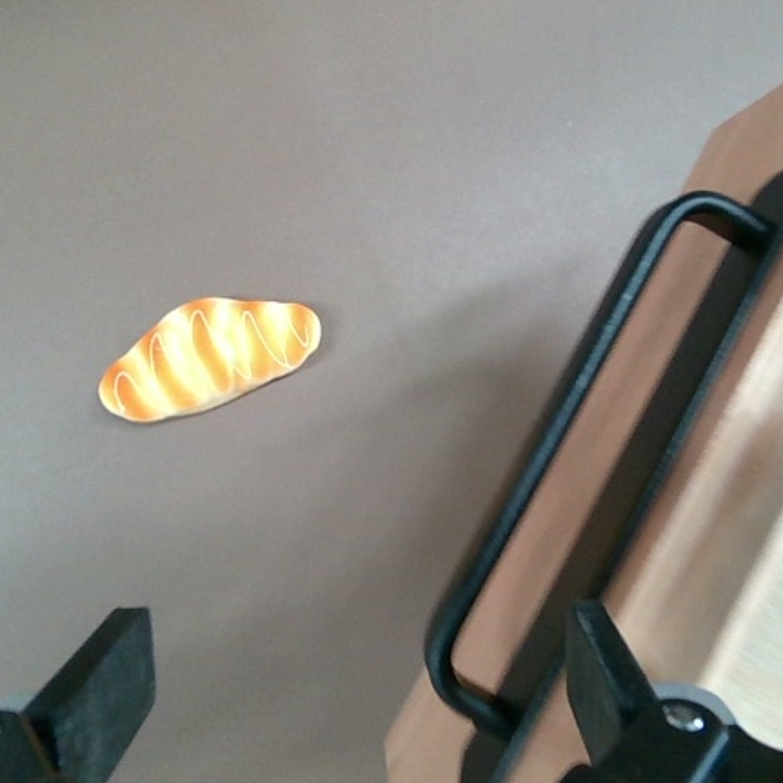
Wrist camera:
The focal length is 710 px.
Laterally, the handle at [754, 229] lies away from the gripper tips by 4.5 in right.
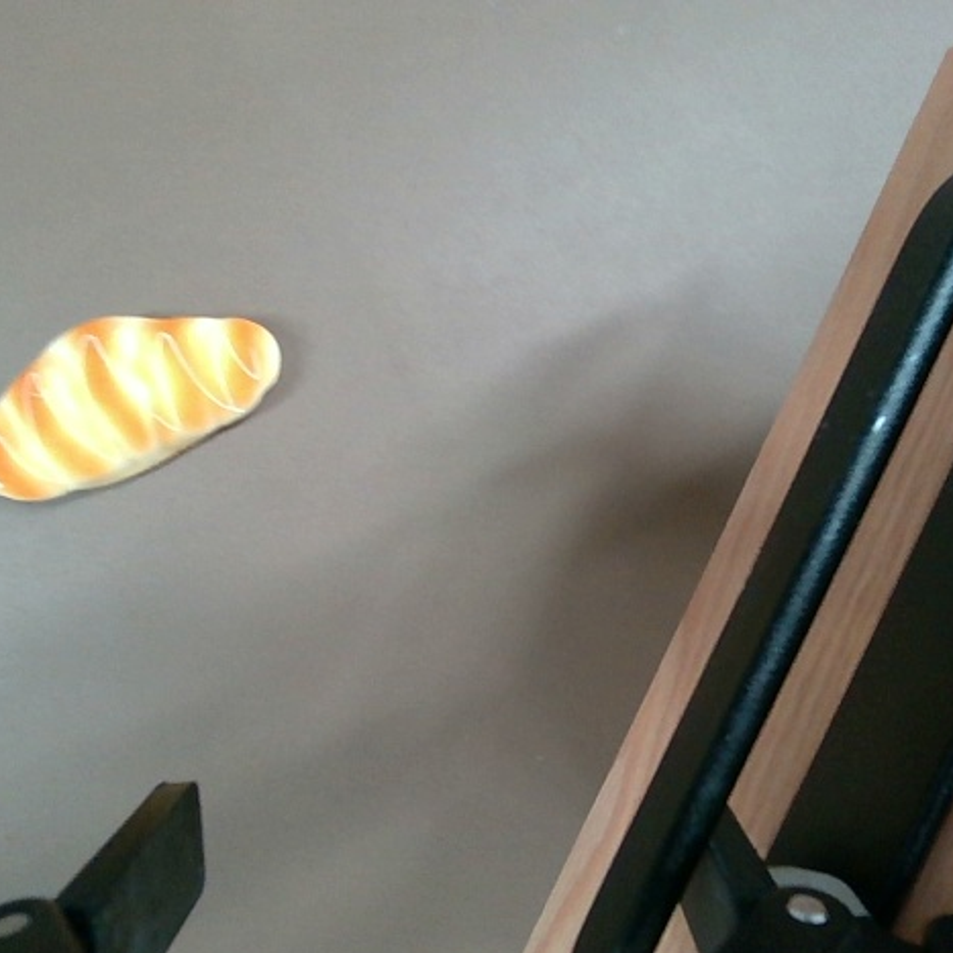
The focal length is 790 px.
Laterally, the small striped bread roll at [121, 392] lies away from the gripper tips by 5.2 in left.
